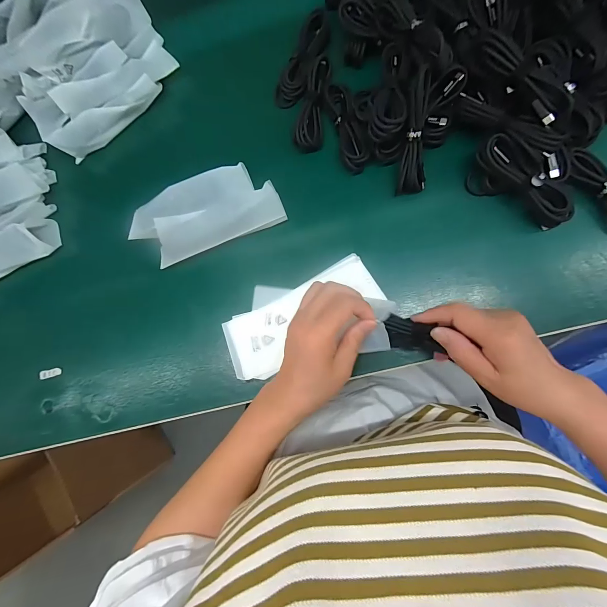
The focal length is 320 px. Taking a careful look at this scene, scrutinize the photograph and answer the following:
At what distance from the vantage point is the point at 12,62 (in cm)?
35.1

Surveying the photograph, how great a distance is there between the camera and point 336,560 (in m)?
0.171

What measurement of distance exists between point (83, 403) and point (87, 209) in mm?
290

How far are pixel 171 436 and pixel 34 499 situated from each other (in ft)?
1.812

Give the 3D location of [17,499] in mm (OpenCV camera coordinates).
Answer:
(-952, 648, 1081)

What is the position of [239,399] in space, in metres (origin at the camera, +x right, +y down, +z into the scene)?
(-0.073, 0.108, 0.364)

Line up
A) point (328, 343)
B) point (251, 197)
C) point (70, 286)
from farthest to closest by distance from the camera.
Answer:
1. point (70, 286)
2. point (251, 197)
3. point (328, 343)

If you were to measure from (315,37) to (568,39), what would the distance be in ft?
0.863

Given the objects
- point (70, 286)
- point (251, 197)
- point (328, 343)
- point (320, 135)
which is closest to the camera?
point (328, 343)

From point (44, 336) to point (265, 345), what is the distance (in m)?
0.372

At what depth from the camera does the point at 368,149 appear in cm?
34.5

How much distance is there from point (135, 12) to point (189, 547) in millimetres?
591

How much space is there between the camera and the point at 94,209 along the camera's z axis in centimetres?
48.6

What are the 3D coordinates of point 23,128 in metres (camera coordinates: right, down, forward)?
(-0.400, -0.250, 0.441)

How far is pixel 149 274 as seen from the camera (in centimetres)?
56.3

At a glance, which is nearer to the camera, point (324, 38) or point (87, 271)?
point (324, 38)

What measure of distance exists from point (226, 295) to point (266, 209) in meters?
0.311

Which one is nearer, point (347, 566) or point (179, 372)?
point (347, 566)

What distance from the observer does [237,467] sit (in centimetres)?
29.9

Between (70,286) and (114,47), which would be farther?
(70,286)

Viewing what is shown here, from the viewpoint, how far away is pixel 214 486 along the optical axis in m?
0.303

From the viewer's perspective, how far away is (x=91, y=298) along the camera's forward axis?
0.516 meters

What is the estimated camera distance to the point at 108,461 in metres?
0.821
